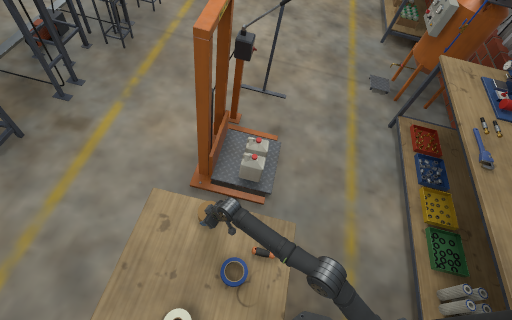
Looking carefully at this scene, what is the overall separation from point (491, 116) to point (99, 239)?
2.913m

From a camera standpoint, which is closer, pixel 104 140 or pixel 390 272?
pixel 390 272

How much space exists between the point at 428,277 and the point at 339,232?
663mm

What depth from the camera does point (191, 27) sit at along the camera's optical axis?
353.8cm

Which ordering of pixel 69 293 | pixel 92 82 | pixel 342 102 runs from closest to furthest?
pixel 69 293 → pixel 92 82 → pixel 342 102

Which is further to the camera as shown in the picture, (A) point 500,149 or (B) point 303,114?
(B) point 303,114

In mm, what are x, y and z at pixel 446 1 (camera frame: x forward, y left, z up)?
(2508, -1689, 1405)

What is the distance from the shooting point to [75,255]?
192.4cm

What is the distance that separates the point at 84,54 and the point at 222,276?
9.745 feet

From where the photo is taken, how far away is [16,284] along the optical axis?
70.24 inches

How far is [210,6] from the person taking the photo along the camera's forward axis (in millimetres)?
1402

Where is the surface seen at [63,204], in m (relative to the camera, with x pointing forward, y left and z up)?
(2.102, 1.430, -0.331)

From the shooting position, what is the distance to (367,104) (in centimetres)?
322.1

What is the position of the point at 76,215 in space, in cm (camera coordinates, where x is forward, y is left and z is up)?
(207.1, 131.4, -40.6)

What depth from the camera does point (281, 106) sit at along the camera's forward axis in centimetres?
300.1

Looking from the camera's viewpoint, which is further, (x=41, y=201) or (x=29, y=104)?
(x=29, y=104)

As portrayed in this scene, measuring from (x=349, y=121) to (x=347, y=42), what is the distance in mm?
1483

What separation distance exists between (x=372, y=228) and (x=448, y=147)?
119.2 cm

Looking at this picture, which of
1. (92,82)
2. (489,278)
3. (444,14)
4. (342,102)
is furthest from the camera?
(342,102)

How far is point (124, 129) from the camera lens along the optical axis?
2.549 m

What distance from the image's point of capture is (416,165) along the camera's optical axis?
2.535 metres

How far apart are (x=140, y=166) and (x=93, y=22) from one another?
2.131 meters

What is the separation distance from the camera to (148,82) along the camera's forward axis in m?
2.912
